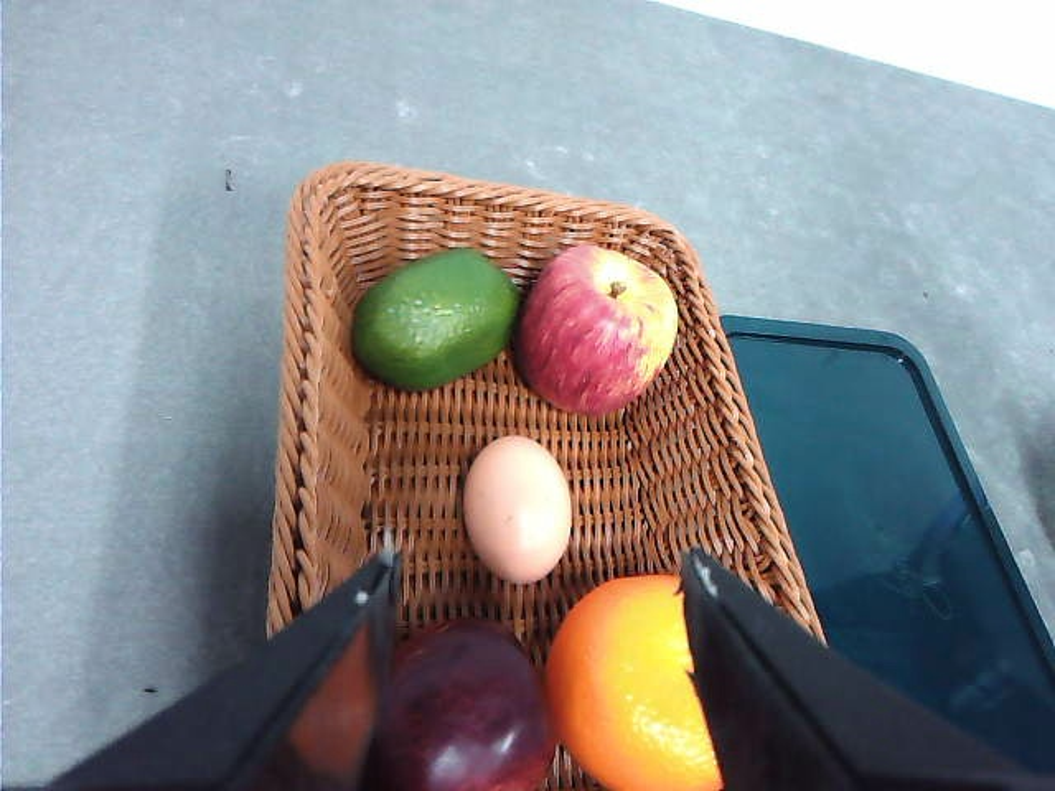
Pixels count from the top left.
Operator: Planning a pinch grasp: is the apple located at (599, 322) narrower than the 40 millimeters finger gap?
Robot: No
Operator: I need the length of the green fruit. (Unit: mm) Just the number.
Robot: 75
